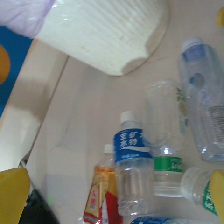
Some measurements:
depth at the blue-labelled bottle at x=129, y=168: 26.2 cm.
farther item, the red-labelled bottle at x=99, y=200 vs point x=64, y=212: Point x=64, y=212.
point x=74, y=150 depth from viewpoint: 48.5 cm.
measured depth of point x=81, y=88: 56.7 cm.
